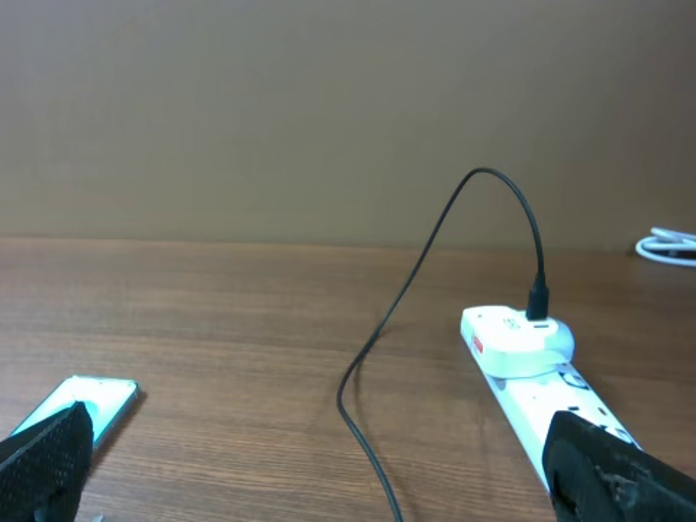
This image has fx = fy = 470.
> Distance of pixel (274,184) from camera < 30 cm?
no
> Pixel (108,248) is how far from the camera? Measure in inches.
25.0 in
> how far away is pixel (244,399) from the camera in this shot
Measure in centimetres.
36.9 cm
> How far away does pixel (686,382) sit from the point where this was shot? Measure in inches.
15.7 in
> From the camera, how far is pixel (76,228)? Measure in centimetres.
67.0 cm
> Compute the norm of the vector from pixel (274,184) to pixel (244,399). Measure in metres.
0.331 m
